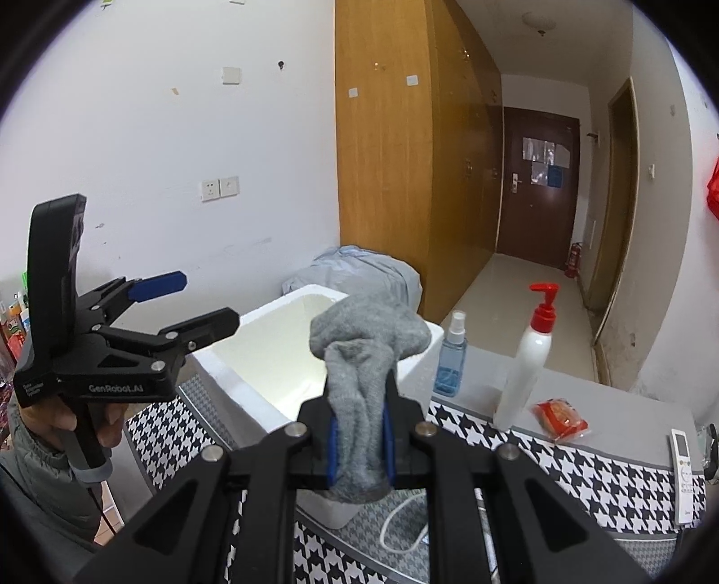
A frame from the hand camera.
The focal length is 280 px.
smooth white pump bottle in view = 1.
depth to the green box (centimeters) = Not in the image.
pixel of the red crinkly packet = (560, 420)
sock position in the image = (364, 359)
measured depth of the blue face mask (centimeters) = No blue face mask visible.
